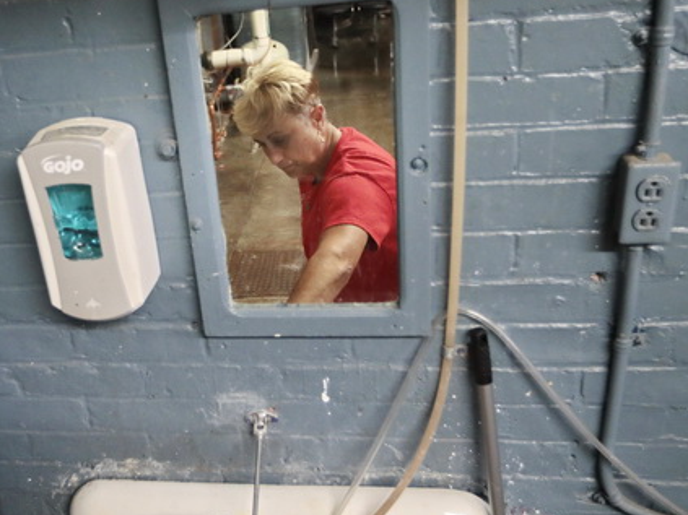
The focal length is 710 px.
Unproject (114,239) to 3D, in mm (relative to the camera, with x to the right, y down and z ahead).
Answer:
(-343, -27, 1028)

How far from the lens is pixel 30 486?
4.56 feet

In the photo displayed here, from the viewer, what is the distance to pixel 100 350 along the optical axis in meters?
1.26

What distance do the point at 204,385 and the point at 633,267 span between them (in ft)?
2.39

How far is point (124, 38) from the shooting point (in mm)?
1029

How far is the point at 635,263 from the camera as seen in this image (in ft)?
3.68

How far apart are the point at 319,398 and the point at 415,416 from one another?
169mm

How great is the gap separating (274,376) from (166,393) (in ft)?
0.68

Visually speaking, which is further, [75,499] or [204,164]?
[75,499]

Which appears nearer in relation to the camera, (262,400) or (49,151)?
(49,151)

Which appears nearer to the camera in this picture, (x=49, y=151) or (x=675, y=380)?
(x=49, y=151)

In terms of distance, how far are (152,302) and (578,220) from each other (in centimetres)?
70

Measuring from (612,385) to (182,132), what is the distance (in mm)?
800

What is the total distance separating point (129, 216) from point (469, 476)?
2.52ft

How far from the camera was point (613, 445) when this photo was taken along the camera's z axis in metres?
1.29

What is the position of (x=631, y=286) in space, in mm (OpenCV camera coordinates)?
(425, 43, 1140)

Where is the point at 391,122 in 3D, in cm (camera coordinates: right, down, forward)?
(7, -23, 120)

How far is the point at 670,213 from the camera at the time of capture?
1.07m

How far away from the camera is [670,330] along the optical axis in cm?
120

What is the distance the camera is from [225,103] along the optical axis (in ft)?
4.21

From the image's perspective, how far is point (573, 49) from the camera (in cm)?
102
